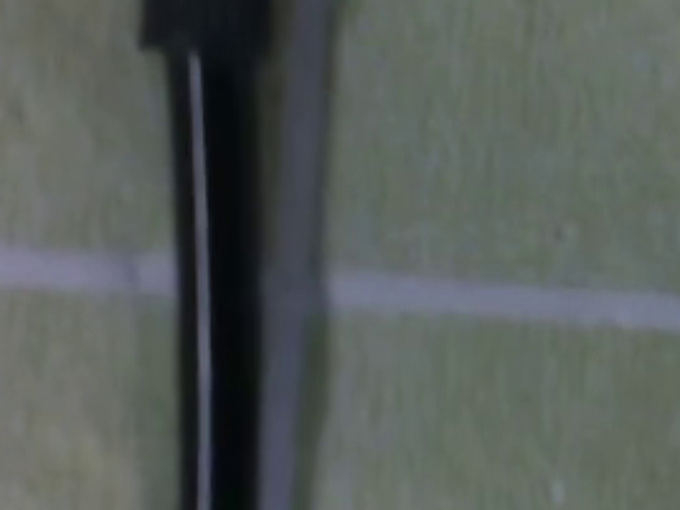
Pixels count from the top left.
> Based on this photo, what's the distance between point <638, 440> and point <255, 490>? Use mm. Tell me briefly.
Close to 32mm.
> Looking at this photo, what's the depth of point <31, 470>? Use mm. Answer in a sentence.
It's about 118mm away.
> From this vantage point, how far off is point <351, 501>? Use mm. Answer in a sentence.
I'd say 123mm.
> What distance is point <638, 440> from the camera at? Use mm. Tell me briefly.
Roughly 126mm from the viewpoint.
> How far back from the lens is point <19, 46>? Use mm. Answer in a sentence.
I'd say 115mm.
